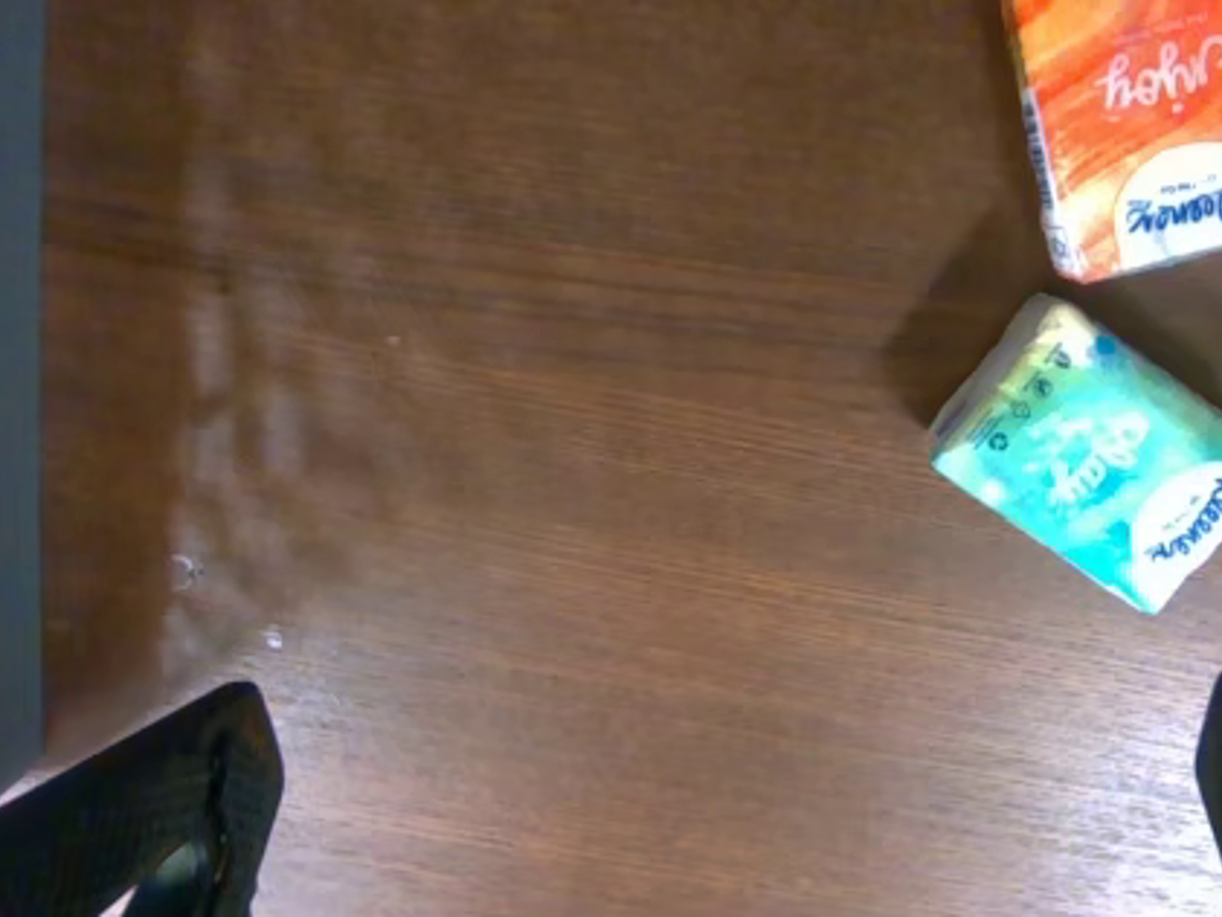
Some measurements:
The teal packet seen at (1081, 442) is the target; the vertical direction the orange packet seen at (1153, 117) needs to travel in the image is down.
To be horizontally centred in the photo, the orange packet seen at (1153, 117) would need to move left.
For it to be horizontally centred in the picture, the teal packet seen at (1081, 442) would have to travel to the left.
